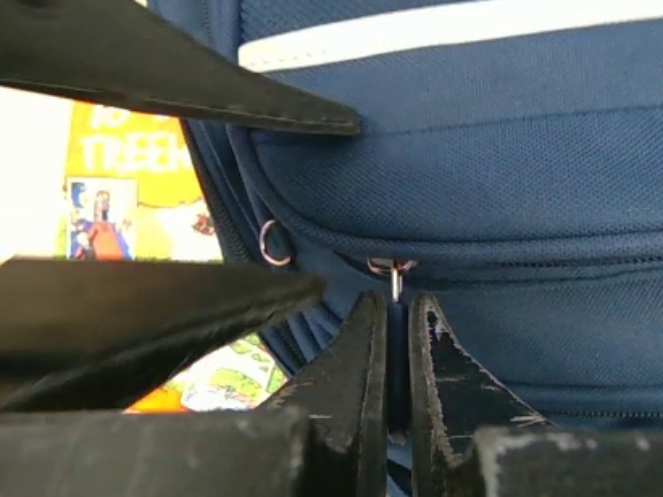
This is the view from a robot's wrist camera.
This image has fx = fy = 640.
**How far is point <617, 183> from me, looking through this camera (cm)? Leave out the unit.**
13.5

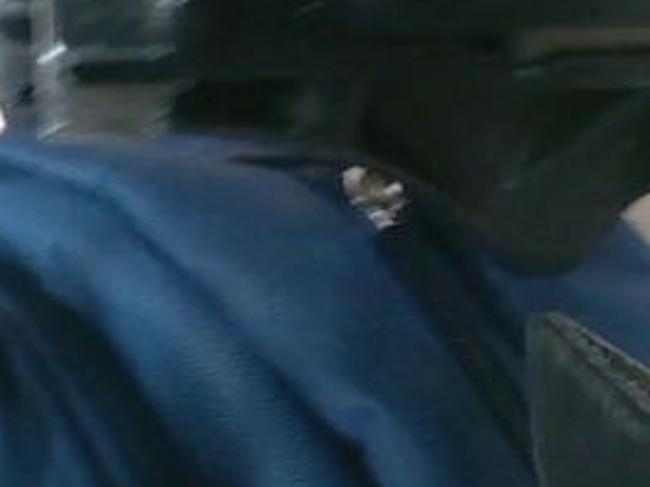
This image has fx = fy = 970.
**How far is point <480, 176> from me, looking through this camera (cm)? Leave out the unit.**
14.8

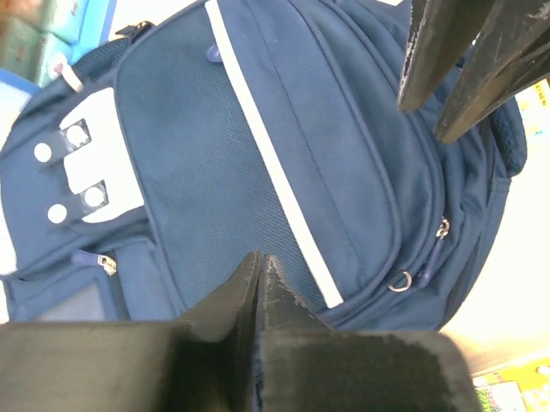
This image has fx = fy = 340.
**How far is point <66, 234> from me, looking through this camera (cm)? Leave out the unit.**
26.3

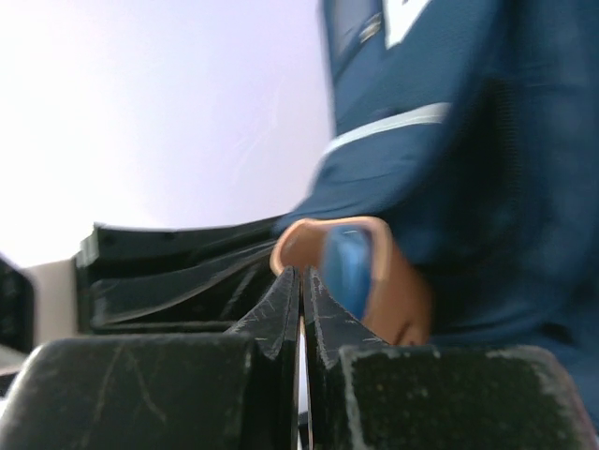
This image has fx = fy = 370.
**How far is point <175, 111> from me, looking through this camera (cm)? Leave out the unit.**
62.3

